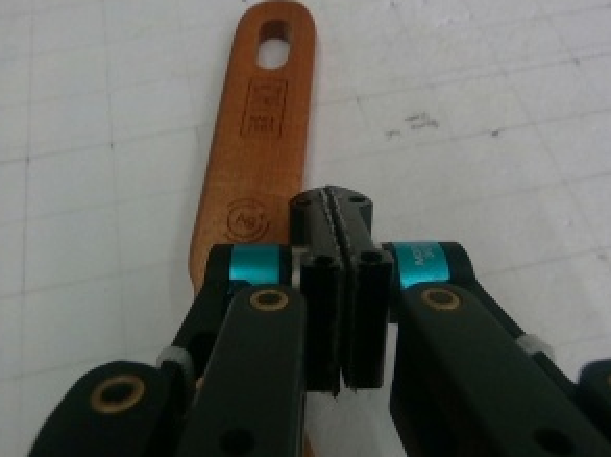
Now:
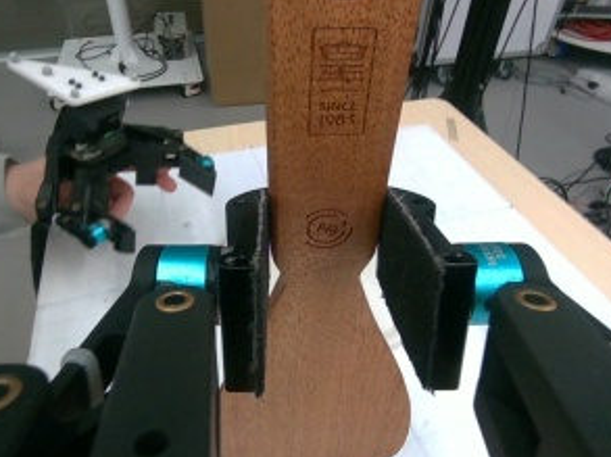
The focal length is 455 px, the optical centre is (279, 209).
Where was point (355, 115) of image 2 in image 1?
moved
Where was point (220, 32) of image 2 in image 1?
out of view
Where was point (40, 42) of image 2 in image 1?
out of view
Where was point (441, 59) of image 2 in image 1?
out of view
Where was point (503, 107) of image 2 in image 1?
out of view
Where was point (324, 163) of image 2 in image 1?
moved
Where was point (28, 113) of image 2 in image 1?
out of view
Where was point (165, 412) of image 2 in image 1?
on the gripper
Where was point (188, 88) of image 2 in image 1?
out of view
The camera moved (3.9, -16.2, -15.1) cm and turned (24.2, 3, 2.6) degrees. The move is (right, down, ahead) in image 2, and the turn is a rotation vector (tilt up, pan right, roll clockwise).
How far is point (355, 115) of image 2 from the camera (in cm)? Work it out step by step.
In image 1: it moved, so can't triangulate
Depth ≈ 8.7 cm
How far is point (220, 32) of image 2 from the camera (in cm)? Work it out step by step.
In image 1: out of view, so can't triangulate
Depth ≈ 173.9 cm
